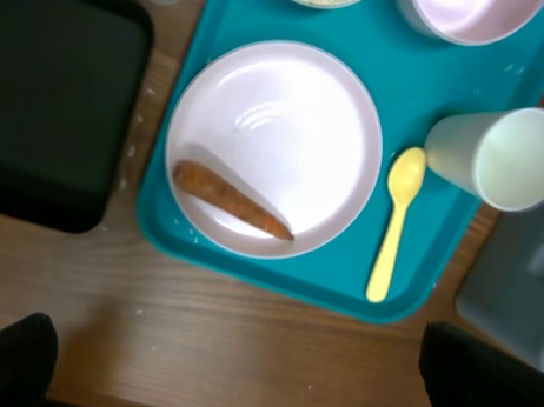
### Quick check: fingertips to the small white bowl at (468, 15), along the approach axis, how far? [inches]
Around 11.5 in.

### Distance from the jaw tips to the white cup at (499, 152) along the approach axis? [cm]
Around 21.4 cm.

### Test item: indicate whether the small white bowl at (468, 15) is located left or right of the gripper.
Right.

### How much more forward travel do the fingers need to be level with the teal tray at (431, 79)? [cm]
Around 28.7 cm.

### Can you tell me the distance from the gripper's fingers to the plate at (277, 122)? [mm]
Around 264 mm.

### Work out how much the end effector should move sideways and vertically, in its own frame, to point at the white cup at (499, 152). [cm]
Right: 20.5 cm, down: 2.5 cm.

